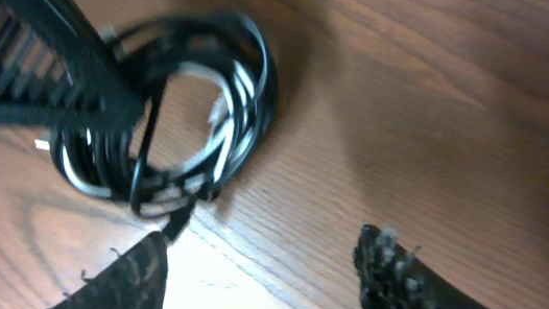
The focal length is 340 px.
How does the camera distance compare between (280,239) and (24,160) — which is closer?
(280,239)

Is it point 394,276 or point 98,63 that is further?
point 98,63

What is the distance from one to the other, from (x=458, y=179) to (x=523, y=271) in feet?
0.20

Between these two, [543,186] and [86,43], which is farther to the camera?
[543,186]

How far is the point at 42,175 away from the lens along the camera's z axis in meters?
0.26

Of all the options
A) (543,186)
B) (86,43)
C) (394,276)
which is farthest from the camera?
(543,186)

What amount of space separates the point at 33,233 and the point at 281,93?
0.22 m

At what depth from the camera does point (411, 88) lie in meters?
0.23

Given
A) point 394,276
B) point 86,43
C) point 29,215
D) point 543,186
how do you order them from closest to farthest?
point 394,276, point 86,43, point 543,186, point 29,215

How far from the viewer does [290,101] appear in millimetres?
236

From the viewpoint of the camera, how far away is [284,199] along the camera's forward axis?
9.02 inches

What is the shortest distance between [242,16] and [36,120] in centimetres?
18.1

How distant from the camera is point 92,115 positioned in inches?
4.44

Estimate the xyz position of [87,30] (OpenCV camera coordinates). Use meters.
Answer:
(-0.057, -0.038, 0.098)

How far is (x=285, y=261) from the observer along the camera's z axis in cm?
22.4

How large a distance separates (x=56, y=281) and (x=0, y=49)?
0.712ft

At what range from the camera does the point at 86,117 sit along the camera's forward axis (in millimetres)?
111

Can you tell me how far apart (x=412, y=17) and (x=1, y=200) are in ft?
1.12

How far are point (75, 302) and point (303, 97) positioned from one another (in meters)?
0.20

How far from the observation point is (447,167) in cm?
21.9

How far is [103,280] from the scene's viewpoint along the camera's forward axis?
0.07 meters

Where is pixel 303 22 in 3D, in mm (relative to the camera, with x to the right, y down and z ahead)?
(21, -96, 243)

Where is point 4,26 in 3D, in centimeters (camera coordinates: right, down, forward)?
(-7.2, -3.4, 8.4)
